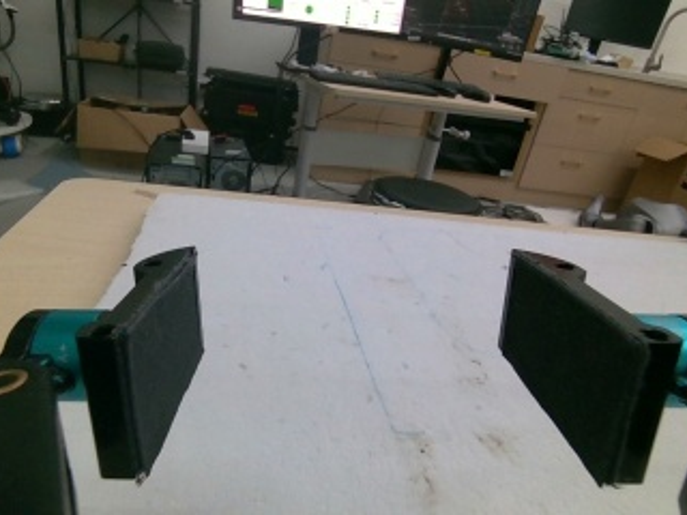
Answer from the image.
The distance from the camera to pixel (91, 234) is 344 millimetres.
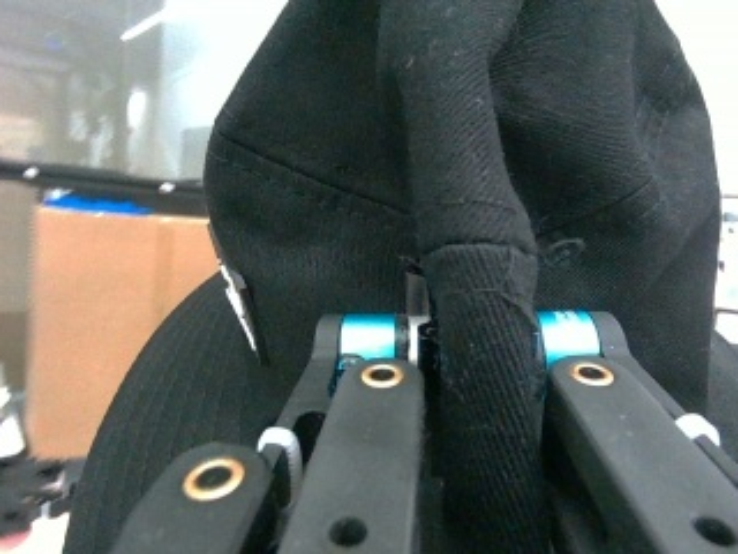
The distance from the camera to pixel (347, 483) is 54 millimetres.
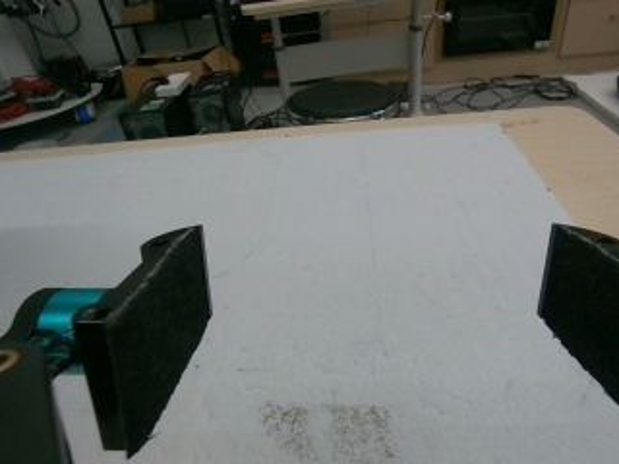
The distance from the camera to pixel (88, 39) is 2980 millimetres.
